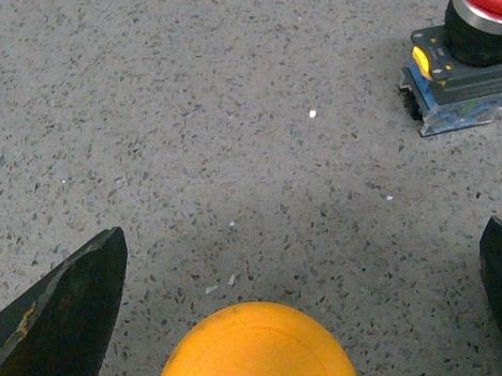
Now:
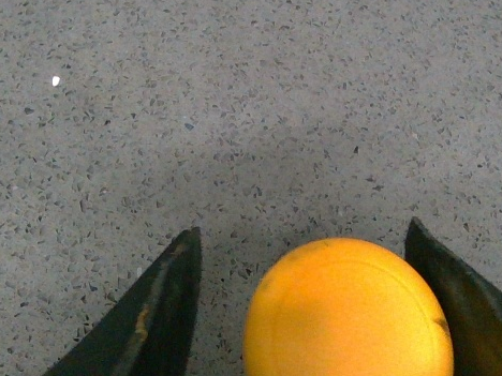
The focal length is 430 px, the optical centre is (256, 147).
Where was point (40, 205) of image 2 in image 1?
out of view
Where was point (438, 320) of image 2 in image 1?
on the gripper
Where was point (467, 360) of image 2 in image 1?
on the gripper
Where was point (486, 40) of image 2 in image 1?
out of view
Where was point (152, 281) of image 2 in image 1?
on the gripper
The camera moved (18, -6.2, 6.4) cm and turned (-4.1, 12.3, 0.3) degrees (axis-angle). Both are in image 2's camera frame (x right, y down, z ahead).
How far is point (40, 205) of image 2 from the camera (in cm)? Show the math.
Match in image 1: out of view, so can't triangulate
Estimated depth: about 15.4 cm
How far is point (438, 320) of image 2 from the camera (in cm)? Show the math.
Match in image 1: it moves with the camera, so can't triangulate
Estimated depth: about 7.5 cm
